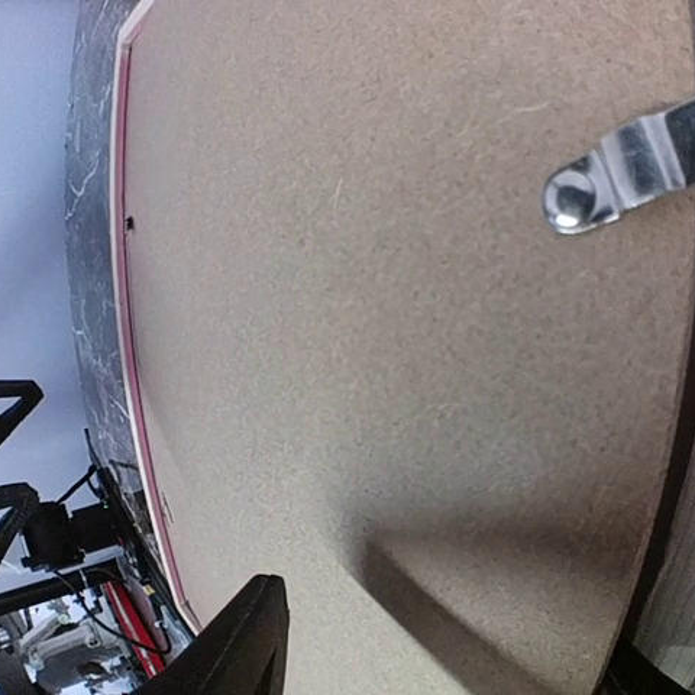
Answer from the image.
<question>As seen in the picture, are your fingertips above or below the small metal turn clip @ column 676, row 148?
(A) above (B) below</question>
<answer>(B)</answer>
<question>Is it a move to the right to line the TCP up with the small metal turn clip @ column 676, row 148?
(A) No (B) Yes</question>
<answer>(B)</answer>
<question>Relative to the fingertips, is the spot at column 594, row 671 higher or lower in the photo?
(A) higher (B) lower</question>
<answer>(B)</answer>
